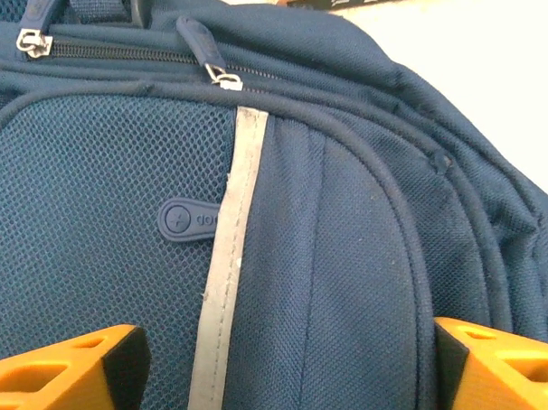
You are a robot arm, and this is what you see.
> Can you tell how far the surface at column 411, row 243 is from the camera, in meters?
0.089 m
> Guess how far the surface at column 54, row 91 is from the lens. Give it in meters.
0.124 m
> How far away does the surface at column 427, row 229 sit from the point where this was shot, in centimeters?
10.2 cm
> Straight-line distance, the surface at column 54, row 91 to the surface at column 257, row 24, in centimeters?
7.6 cm
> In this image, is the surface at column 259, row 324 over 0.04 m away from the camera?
Yes
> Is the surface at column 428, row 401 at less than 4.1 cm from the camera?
No
